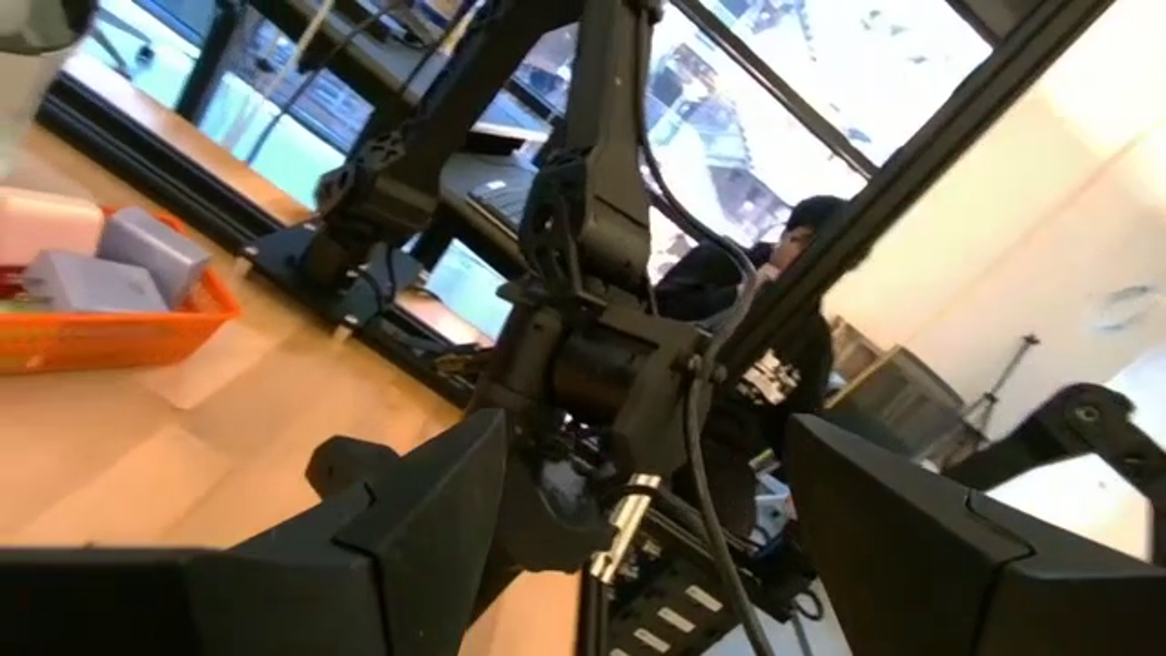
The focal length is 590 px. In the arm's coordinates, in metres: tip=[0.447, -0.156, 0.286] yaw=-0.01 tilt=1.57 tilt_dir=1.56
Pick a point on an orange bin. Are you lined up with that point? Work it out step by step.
Orange bin: pixel (50, 343)
Going straight down, the gripper lands: below the picture
Error right in the picture ≈ -0.203 m
Error up in the picture ≈ 0.211 m
Picture right, in the arm's axes = (cos(yaw), sin(yaw)) = (cos(-0.01), sin(-0.01)) = (1.000, -0.010)
Picture up, in the arm's axes = (-sin(yaw), cos(yaw)) = (0.010, 1.000)
Move = error right * picture right + error up * picture up = -0.203 * (1.000, -0.010) + 0.211 * (0.010, 1.000) = (-0.201, 0.213) m
Target = tip + move = (0.447, -0.156) + (-0.201, 0.213) = (0.246, 0.057) m
Length of the move = sqrt((-0.201)^2 + 0.213^2) = 0.293 m
Lined up (within 0.02 m)? 0.293 >= 0.02, so no
